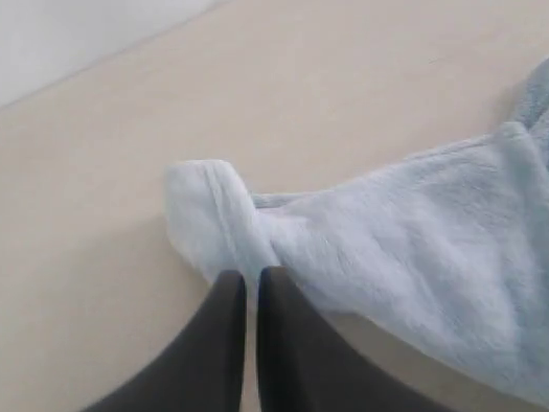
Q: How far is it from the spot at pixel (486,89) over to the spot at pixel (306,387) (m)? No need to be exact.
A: about 0.46 m
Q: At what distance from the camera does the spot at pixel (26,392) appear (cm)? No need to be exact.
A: about 35 cm
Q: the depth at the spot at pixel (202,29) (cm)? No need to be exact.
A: about 57 cm
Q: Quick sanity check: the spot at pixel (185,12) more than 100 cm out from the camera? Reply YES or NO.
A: NO
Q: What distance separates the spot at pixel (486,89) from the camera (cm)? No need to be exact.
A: about 47 cm
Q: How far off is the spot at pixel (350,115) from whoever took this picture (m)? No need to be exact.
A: about 0.47 m
